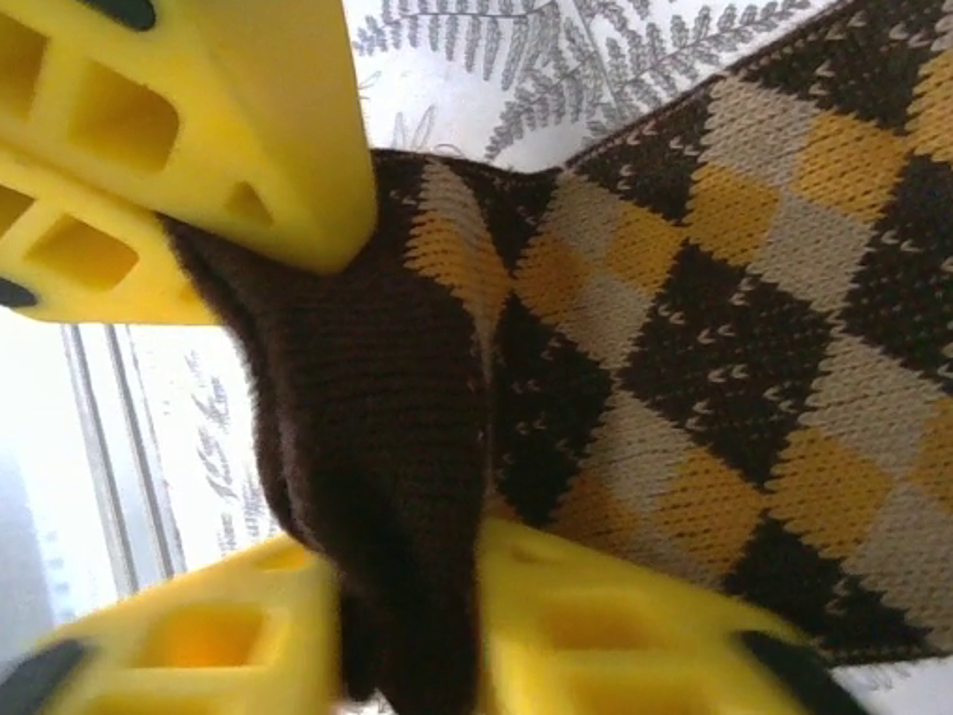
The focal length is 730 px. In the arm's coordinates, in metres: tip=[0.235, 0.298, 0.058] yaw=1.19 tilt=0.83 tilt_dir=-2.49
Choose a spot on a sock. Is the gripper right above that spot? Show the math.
Sock: at (731, 335)
Spot straight below the gripper: (526, 499)
Gap right in the image ≈ 0.028 m
Gap up in the image ≈ 0.026 m
Image right, in the arm's axes = (cos(yaw), sin(yaw)) = (cos(1.19), sin(1.19)) = (0.372, 0.928)
Image up, in the arm's axes = (-sin(yaw), cos(yaw)) = (-0.928, 0.372)
Move = gap right × image right + gap up × image up = 0.028 × (0.372, 0.928) + 0.026 × (-0.928, 0.372) = (-0.014, 0.036) m
Target = tip + move = (0.235, 0.298) + (-0.014, 0.036) = (0.221, 0.334) m
Distance to move = √((-0.014)² + 0.036²) = 0.039 m
Lined up (within 0.02 m)? 0.039 ≥ 0.02, so no
